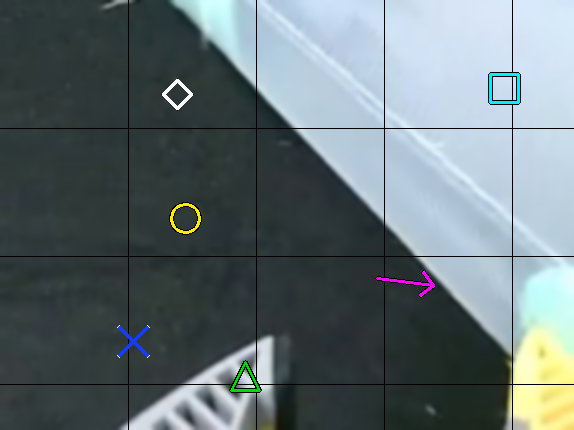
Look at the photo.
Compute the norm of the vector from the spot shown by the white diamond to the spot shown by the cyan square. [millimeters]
Roughly 100 millimetres.
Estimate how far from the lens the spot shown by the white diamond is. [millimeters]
It's 267 millimetres away.
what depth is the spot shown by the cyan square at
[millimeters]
Around 251 millimetres.
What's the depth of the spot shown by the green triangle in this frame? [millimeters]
Maybe 113 millimetres.
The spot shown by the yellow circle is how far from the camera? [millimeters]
I'd estimate 243 millimetres.
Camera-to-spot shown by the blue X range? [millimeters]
Its depth is about 225 millimetres.
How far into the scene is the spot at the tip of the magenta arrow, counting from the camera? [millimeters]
Roughly 232 millimetres.
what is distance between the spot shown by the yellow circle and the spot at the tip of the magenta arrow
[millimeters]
I get 73 millimetres.
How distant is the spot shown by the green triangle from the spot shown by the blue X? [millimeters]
118 millimetres
